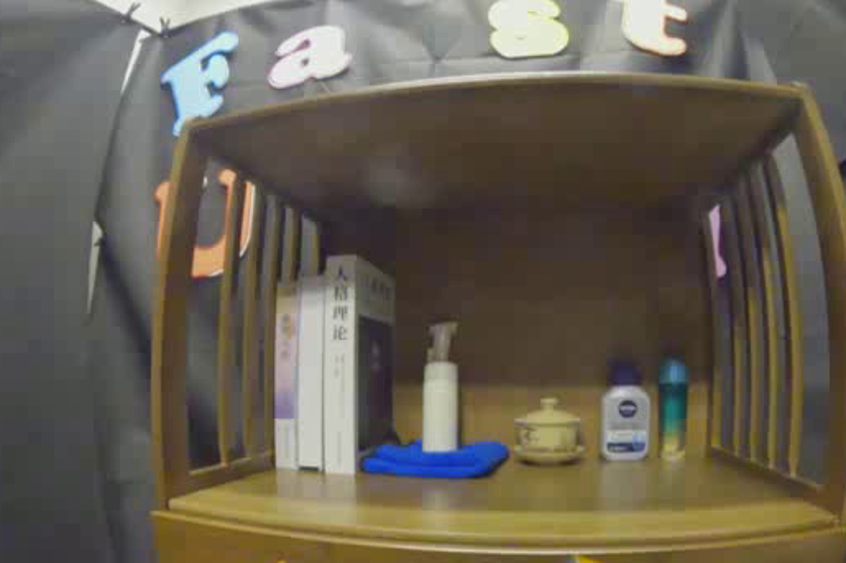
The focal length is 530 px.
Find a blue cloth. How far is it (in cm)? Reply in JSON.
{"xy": [396, 462], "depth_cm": 55.7}
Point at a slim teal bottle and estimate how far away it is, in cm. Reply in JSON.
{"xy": [674, 379], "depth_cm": 62.0}
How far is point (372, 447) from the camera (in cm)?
60.2
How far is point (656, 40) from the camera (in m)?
0.930
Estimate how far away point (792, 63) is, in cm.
76.0
